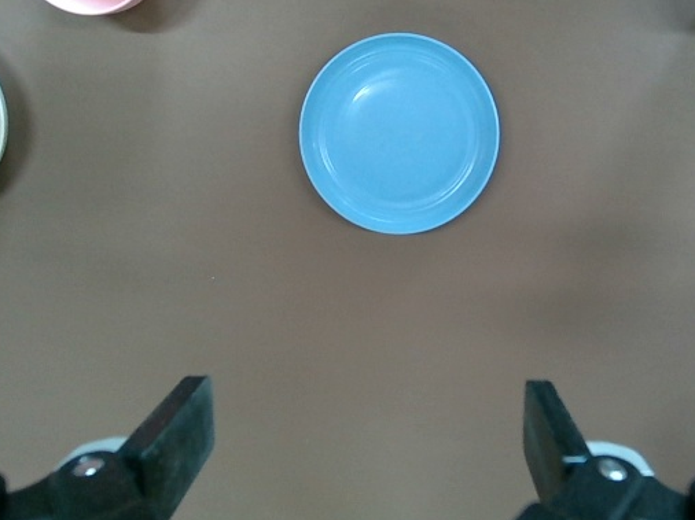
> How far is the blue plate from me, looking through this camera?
21.4 inches
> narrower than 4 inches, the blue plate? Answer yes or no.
No
